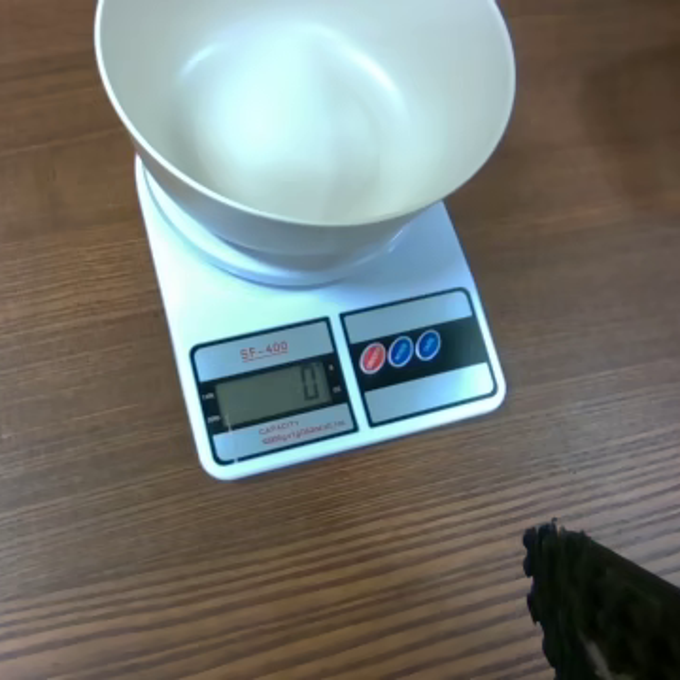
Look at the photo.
- my fingertips and the scale @ (337, 357), less than 40 centimetres apart?
1: No 2: Yes
- 2
- How far does the hand have to reach forward to get level with the white bowl @ (316, 110)?
1: 14.8 centimetres 2: 5.1 centimetres 3: 8.7 centimetres 4: 25.1 centimetres
- 4
- Which way to the white bowl @ (316, 110) from the tool tip, left or right?
1: right 2: left
- 1
- To have my jaws aim straight at the white bowl @ (316, 110), which way in my camera view: up or down?
1: up 2: down
- 1
